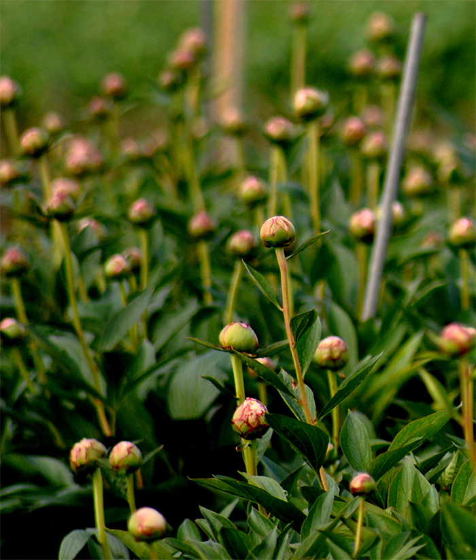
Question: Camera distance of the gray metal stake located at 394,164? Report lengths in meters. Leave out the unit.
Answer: 1.309

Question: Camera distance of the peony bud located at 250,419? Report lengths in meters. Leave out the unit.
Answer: 0.927

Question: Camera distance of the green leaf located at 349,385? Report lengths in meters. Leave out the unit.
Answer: 0.914

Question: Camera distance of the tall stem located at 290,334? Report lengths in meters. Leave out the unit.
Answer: 0.909

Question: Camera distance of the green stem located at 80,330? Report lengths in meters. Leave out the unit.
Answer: 1.145

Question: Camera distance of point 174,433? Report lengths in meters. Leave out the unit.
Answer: 1.124

